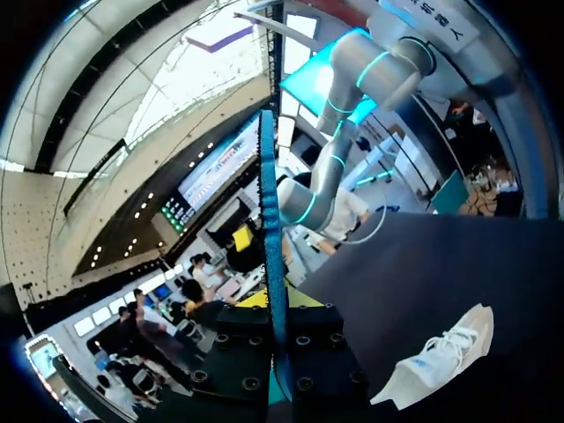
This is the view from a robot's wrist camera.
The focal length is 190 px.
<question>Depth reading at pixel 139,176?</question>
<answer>Somewhere near 455 cm.</answer>
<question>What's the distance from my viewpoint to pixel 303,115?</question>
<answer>Somewhere near 460 cm.</answer>
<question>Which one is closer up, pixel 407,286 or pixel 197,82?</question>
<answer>The nearer one is pixel 407,286.</answer>
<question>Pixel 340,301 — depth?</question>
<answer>I'd estimate 59 cm.</answer>
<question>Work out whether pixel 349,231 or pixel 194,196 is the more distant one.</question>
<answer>It would be pixel 194,196.</answer>
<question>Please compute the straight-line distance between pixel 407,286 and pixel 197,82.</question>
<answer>I get 581 cm.</answer>
